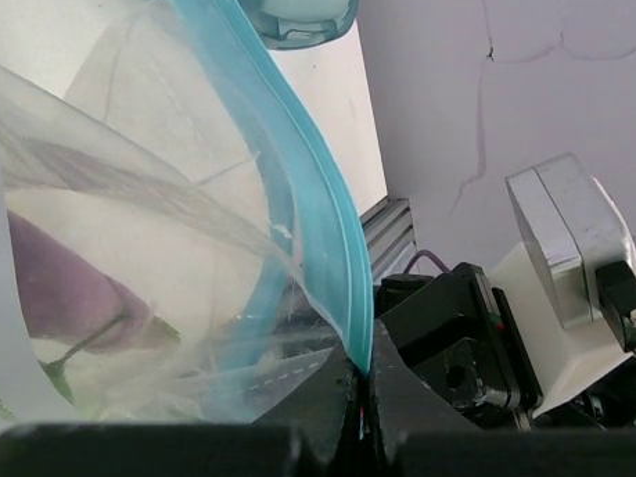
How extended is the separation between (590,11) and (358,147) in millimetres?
333

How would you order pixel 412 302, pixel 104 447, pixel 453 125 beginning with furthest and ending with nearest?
pixel 453 125 → pixel 412 302 → pixel 104 447

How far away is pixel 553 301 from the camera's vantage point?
0.557 ft

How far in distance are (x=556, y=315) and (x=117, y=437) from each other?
16.7 centimetres

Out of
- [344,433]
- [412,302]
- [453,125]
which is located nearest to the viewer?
[344,433]

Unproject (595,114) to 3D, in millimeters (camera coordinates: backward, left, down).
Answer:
(-687, -365, -164)

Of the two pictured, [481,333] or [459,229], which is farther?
[459,229]

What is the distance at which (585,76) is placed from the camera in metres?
0.678

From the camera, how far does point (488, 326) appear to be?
190 mm

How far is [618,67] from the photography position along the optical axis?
0.657m

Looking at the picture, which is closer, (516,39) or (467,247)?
(516,39)

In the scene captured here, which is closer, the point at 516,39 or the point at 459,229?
the point at 516,39

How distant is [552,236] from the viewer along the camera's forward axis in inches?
6.18

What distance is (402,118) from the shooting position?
2.629 feet

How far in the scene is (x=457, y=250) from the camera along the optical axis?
2.754 feet

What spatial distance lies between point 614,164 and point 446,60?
268 mm

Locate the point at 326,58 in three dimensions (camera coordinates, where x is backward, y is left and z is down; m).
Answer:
(-0.640, -0.011, -0.208)

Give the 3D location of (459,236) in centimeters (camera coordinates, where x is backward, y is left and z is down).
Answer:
(-82.9, -22.1, -0.3)

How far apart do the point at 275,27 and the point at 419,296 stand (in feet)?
0.840

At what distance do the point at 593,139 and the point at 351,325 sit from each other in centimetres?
68.9

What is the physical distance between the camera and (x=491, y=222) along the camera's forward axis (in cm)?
79.9

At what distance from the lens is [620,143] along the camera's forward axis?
68.5cm

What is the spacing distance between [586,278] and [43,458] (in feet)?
0.512
